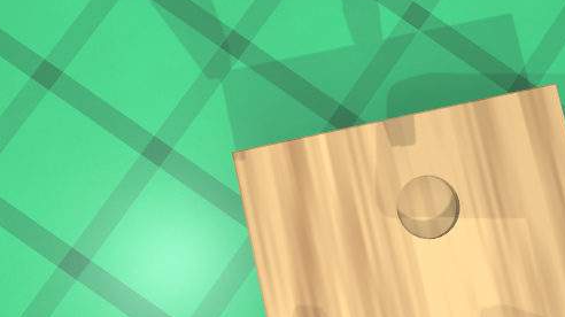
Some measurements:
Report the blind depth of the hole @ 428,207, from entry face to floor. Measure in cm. 0.4
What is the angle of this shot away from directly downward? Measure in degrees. 6
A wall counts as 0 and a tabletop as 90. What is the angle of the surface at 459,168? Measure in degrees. 90
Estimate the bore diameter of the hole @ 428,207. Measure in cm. 1.9
